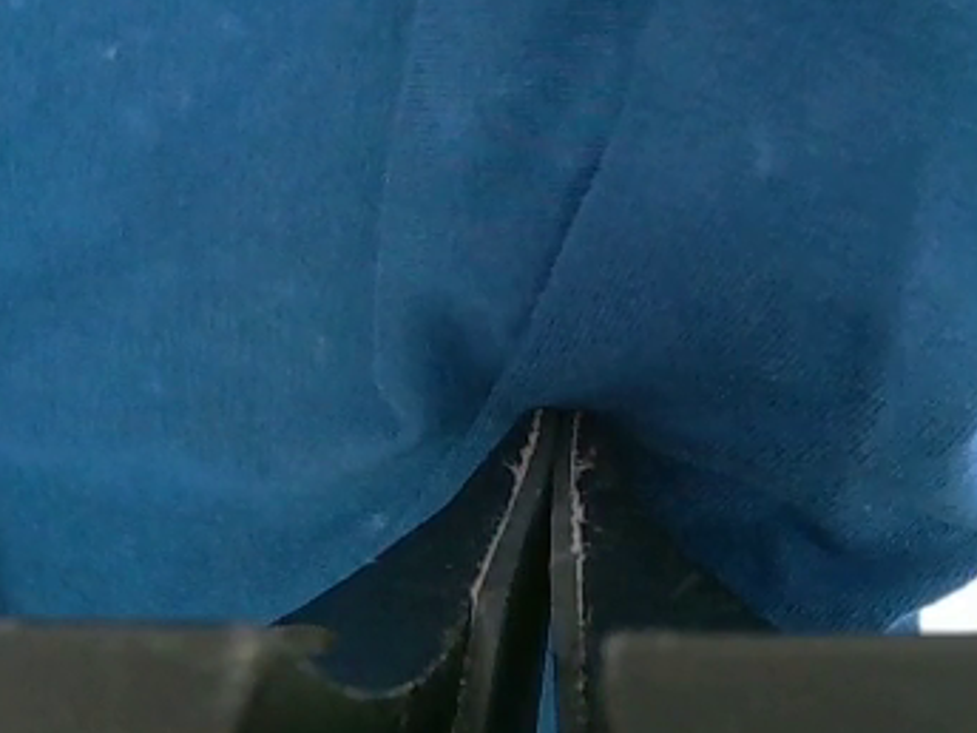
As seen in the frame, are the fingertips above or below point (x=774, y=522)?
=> above
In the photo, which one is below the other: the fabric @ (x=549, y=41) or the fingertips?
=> the fingertips
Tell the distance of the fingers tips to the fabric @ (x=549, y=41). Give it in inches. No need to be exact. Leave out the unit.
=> 2
